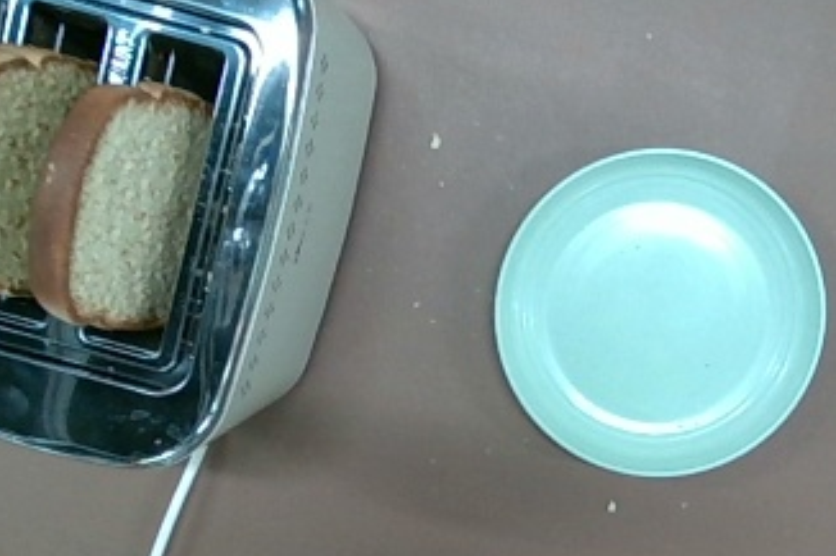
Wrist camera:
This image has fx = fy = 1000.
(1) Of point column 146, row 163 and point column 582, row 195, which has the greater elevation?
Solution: point column 146, row 163
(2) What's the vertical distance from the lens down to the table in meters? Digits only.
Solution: 0.619
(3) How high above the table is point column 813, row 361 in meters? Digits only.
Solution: 0.025
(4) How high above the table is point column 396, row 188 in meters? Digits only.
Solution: 0.000
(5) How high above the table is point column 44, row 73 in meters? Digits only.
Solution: 0.190
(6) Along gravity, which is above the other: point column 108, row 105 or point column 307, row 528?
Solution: point column 108, row 105
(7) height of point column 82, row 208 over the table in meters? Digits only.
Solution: 0.226
